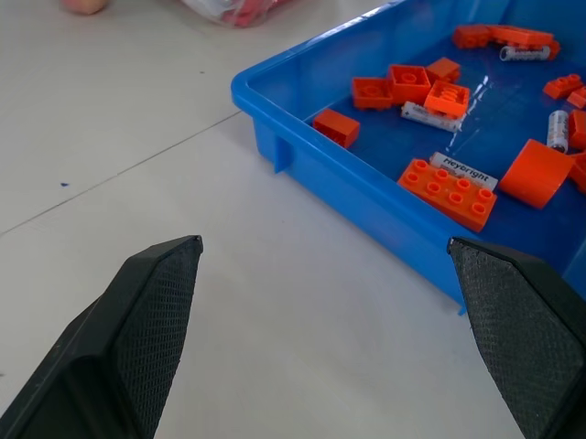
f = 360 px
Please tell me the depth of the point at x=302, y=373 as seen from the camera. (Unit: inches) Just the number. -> 7.1
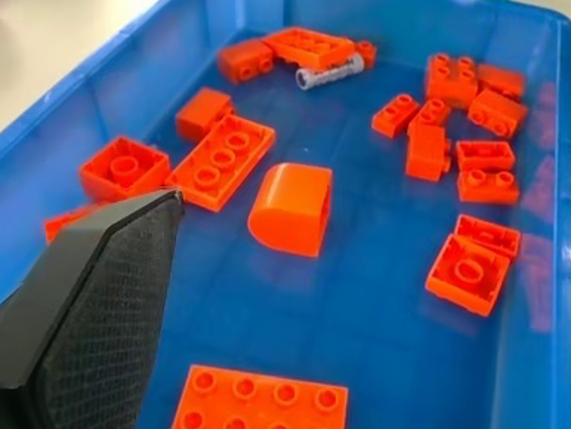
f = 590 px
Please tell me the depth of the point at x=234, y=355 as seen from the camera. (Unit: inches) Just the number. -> 9.4
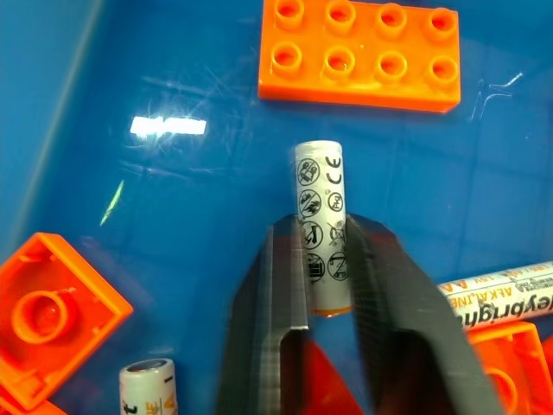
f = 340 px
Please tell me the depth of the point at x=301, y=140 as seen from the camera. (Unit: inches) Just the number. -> 4.5
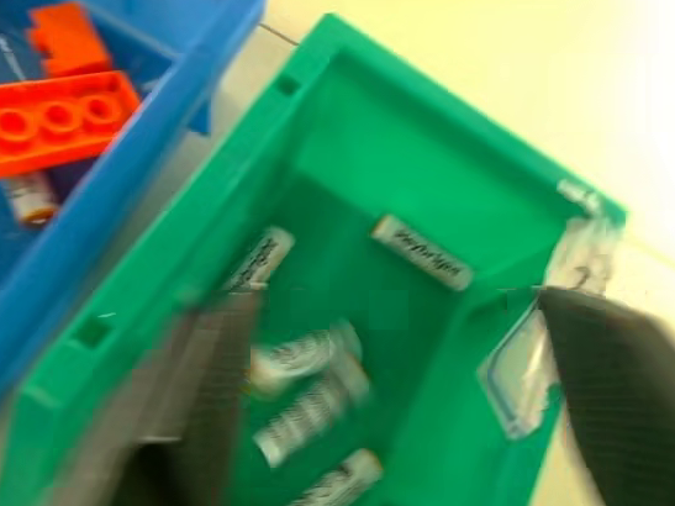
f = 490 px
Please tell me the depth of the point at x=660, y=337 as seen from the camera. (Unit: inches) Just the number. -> 2.9
